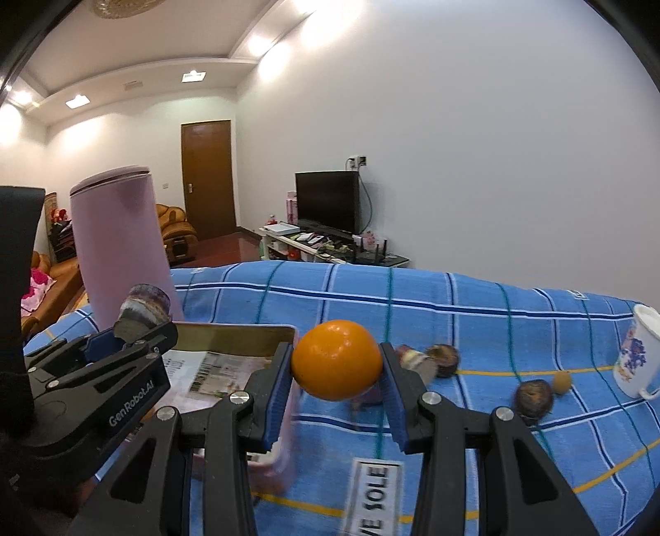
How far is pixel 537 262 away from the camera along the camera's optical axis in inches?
36.47

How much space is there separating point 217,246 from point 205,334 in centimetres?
373.1

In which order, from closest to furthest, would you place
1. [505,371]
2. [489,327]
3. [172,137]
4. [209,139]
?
[505,371] → [489,327] → [172,137] → [209,139]

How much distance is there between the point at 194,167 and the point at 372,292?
4.387m

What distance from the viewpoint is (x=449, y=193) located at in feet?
4.066

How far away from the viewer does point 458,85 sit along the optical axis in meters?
0.934

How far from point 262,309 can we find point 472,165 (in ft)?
4.240

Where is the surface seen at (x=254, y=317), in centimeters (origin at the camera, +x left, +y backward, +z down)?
(10.1, -31.0, 4.2)

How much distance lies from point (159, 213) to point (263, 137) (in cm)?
185.6

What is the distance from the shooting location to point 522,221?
94.7cm

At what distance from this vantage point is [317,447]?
0.556 feet

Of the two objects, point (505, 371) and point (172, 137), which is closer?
point (505, 371)

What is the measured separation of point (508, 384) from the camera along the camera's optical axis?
0.210 m

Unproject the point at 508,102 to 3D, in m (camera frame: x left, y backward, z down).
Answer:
(-0.858, -0.769, -0.889)

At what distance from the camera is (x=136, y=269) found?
0.233 meters

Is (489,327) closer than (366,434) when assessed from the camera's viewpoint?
No

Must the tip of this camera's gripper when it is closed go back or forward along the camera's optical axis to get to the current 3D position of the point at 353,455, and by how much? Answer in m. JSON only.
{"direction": "forward", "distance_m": 0.033}

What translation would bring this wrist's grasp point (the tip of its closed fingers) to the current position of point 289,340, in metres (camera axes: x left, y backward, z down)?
(0.046, -0.122, 0.021)

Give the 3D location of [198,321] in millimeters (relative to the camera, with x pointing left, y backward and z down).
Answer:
(199, -333, 55)

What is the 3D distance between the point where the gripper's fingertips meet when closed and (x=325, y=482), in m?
0.105

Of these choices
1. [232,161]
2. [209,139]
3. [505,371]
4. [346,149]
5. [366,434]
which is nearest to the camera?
[366,434]

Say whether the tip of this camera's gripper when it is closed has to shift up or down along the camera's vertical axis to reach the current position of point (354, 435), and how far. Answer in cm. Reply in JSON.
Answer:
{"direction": "down", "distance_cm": 8.7}

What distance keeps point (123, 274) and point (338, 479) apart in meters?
0.299

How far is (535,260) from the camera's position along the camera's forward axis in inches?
36.77

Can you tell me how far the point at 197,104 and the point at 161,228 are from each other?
2294 mm

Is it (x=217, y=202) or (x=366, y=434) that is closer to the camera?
(x=366, y=434)

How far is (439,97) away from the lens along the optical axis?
3.470ft
